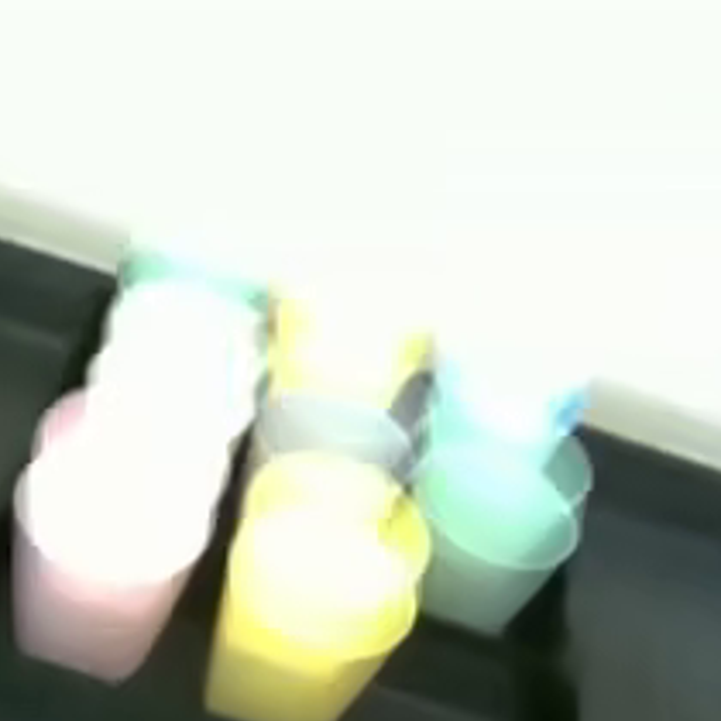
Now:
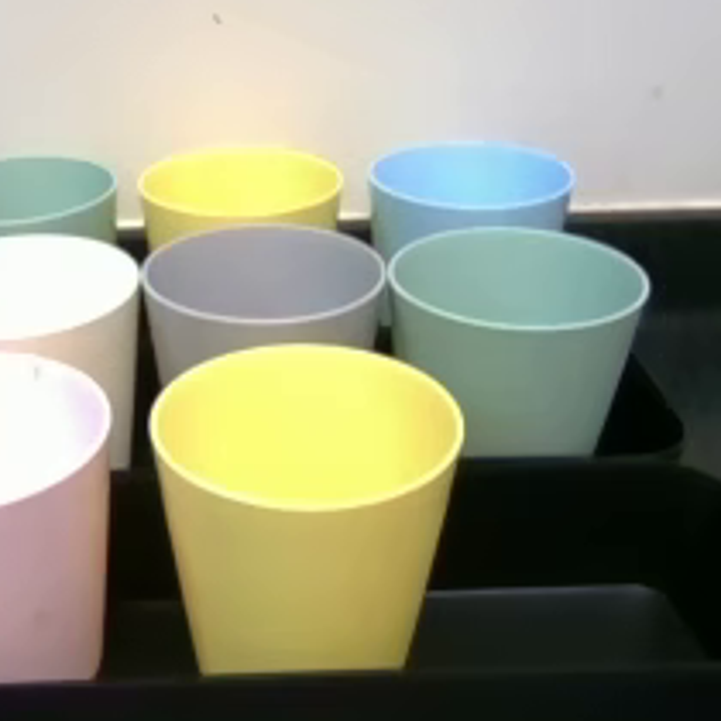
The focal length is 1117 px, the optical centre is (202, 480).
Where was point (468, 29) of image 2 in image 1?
[552, 271]
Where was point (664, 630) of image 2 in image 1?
out of view
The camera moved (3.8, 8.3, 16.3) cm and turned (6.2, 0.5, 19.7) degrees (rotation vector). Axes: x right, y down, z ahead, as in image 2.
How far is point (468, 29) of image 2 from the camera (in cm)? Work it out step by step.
Match in image 1: (552, 271)
Lens distortion: small
With the camera's turn undone = (552, 271) rotated by (-6.2, -0.5, -19.7) degrees = (466, 291)
Disparity in y = 291 - 29 = 262 px
Pixels from centre = 291 - 480 = -189 px
Depth = (focal length × move down - pixels from centre × move ahead) / disparity = (1117 × 8.3 - (-189) × 16.3) / 262 = (9271.1 - (-3080.7)) / 262 = 12351.8 / 262 = 47.1 cm
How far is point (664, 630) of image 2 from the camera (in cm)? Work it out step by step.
Match in image 1: out of view, so can't triangulate
Estimated depth ≈ 32.8 cm
